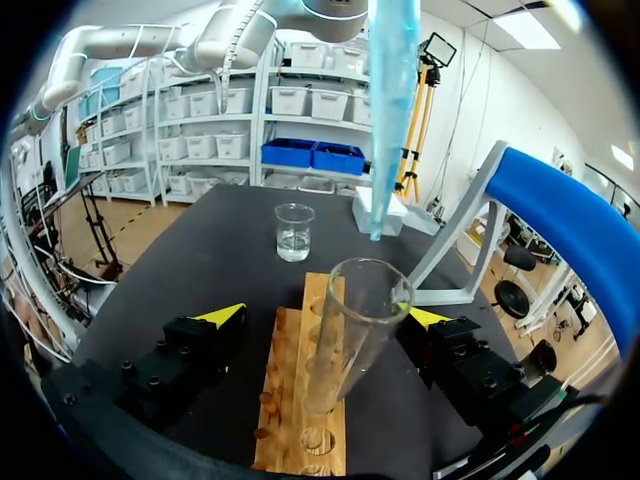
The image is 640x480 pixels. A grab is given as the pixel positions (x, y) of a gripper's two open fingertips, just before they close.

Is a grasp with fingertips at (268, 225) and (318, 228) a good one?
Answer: Yes

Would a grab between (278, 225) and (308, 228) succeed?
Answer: No

